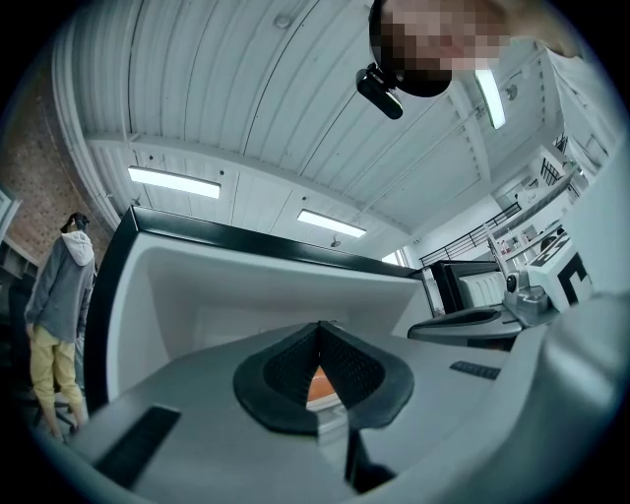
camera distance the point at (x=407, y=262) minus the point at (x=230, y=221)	447 centimetres.
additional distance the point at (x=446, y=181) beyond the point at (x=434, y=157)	35 centimetres.
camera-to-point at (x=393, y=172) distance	180 centimetres.
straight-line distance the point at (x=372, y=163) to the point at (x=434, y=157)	93 centimetres.
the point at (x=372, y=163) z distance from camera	168 centimetres.
